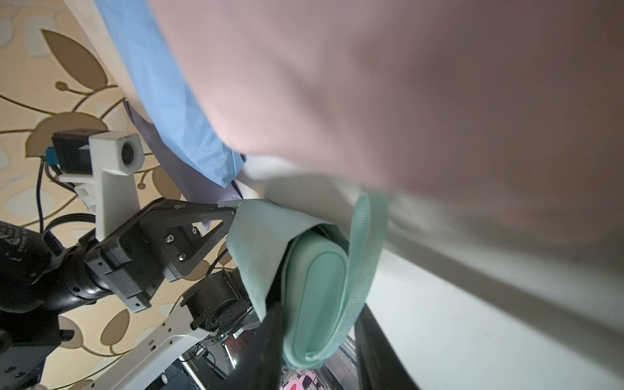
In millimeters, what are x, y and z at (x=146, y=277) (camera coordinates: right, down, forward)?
(-163, 77, 208)

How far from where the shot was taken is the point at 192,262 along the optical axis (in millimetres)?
237

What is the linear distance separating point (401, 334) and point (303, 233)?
0.095 m

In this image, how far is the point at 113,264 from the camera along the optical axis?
19.0 cm

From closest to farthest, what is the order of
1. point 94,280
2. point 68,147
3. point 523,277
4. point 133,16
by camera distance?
point 523,277 → point 133,16 → point 68,147 → point 94,280

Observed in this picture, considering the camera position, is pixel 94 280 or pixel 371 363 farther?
pixel 94 280

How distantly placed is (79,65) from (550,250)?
73.3 cm

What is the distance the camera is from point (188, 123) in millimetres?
136

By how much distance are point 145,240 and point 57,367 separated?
2.324 feet

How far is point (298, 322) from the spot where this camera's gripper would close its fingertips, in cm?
1.0

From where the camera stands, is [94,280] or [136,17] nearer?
[136,17]

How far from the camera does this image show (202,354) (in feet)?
1.292

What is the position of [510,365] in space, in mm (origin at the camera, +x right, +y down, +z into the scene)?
(75, 64, 85)

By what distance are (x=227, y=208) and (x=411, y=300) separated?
18.8 centimetres

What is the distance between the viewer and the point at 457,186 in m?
0.062

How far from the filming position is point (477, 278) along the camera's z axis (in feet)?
0.243

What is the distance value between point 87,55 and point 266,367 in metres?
0.689

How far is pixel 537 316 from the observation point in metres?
0.065

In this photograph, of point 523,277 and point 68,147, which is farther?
point 68,147

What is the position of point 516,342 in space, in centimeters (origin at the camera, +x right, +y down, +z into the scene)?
(7.0, 5.0, 7.7)

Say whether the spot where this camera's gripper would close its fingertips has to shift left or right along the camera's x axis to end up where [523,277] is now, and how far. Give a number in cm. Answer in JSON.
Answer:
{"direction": "right", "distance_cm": 5.8}

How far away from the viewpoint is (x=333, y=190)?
11.0 centimetres

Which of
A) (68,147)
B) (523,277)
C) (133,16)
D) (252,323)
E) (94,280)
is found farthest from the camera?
(252,323)

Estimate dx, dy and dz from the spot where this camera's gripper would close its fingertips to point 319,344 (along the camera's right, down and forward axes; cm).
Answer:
(0.0, 0.8, -0.6)

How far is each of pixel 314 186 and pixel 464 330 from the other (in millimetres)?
91

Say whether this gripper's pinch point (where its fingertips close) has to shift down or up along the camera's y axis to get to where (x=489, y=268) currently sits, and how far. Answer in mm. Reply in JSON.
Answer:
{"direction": "up", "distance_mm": 28}

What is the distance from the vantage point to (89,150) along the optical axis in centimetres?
19.0
